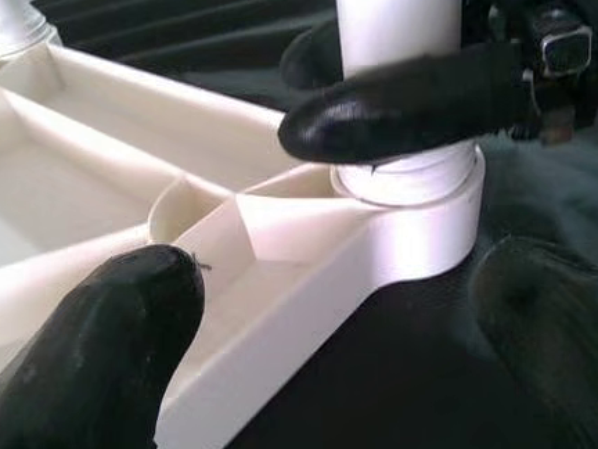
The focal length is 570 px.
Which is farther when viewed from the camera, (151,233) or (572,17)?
(151,233)

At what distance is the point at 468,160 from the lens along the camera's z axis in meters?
0.208

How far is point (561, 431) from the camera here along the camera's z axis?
75 millimetres

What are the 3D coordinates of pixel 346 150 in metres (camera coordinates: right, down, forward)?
(0.014, -0.022, 0.169)

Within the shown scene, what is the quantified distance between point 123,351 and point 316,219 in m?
0.154

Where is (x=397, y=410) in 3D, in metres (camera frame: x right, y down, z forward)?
(0.032, 0.060, 0.179)

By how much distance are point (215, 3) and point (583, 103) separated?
44.3 centimetres

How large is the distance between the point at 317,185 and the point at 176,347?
0.466 feet

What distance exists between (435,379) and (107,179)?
7.79 inches

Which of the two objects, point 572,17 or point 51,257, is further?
point 51,257

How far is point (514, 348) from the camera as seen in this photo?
0.088 meters

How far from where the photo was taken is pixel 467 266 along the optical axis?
0.225 metres

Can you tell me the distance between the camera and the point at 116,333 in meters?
0.069

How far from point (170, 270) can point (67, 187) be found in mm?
241

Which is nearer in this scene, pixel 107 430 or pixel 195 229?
pixel 107 430

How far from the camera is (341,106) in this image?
16.3 centimetres

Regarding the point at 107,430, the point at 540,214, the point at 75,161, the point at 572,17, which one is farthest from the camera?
the point at 75,161

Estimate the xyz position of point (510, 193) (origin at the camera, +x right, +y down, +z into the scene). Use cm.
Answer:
(9.5, -1.4, 25.3)

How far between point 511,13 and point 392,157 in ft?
0.166

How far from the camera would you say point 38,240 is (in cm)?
27.3

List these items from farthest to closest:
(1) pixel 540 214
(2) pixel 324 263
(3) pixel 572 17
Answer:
(1) pixel 540 214
(2) pixel 324 263
(3) pixel 572 17

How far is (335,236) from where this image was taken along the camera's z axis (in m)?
0.218

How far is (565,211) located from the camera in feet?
0.785
